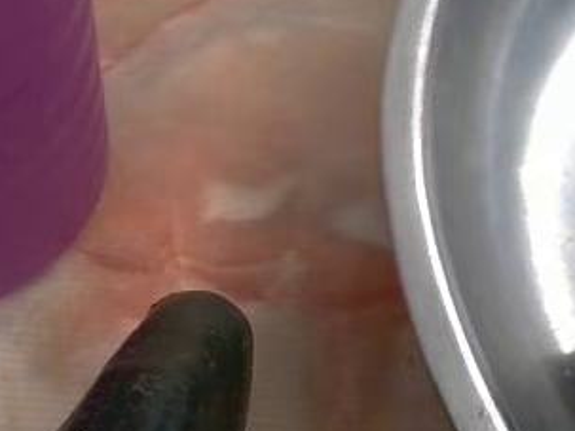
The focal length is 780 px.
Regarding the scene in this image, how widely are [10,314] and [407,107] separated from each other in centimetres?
6.6

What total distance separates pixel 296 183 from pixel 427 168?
29 mm

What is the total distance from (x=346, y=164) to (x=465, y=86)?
0.077 feet

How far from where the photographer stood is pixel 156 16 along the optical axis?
15.2 cm

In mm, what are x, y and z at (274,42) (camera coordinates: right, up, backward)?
(-2, 32, -147)

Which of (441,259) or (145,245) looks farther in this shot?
(145,245)

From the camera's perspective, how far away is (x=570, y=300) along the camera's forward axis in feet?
0.38

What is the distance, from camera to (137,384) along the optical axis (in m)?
0.08

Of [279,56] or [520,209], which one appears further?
[279,56]

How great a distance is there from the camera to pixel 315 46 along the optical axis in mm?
146

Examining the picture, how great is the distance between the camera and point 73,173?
111mm

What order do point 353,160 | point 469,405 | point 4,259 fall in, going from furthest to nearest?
point 353,160
point 4,259
point 469,405

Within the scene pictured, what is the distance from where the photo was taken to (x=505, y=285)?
0.12m

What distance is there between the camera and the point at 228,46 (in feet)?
0.48

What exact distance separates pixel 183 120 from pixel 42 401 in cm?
5.3

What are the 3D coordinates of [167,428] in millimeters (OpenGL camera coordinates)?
(-10, -19, -68)

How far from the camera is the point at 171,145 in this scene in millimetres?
135

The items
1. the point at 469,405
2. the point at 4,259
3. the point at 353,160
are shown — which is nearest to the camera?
the point at 469,405

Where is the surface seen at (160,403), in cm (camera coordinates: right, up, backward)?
(-1.2, -1.7, -7.2)

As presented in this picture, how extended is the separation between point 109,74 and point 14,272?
1.73 inches

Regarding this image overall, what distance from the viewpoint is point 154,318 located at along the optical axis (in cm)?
9.6

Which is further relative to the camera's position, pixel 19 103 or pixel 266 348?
pixel 266 348

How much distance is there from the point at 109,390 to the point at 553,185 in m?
0.08
